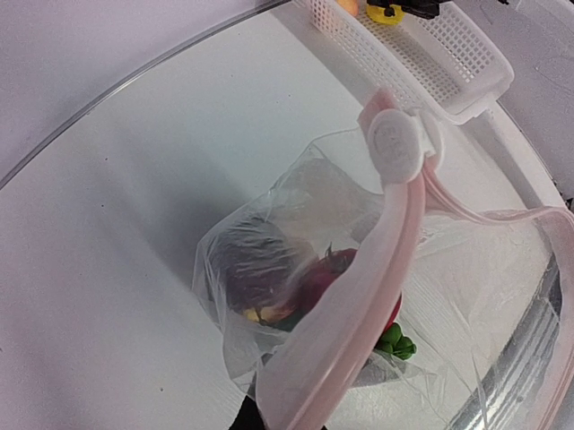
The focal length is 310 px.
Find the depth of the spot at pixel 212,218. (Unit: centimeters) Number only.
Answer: 36.3
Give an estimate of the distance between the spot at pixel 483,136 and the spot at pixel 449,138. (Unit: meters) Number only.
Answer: 0.093
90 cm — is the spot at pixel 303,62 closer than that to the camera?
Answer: yes
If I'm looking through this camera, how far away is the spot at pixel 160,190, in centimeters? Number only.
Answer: 36.4
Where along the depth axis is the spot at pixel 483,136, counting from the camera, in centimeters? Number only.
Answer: 46.2
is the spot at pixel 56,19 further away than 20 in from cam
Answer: no
